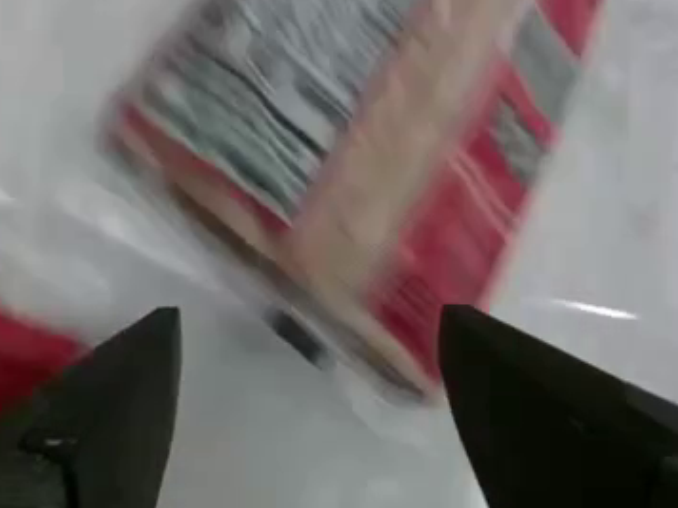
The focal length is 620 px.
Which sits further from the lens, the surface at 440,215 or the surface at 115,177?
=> The surface at 440,215
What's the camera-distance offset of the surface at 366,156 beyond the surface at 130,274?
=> About 25 millimetres
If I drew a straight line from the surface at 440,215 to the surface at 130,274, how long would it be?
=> About 72 millimetres
